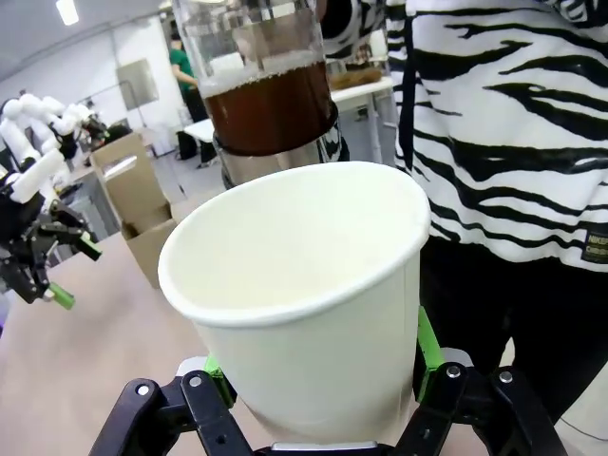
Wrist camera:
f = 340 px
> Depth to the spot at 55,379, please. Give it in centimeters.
It's about 37 cm away.
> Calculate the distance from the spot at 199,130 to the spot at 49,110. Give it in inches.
I get 45 in.
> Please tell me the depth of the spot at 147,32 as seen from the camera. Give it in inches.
Close to 195 in.
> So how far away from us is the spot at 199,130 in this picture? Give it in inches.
That's 64 in.
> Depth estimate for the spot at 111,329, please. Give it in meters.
About 0.44 m.
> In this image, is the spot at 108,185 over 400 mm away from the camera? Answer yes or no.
Yes.
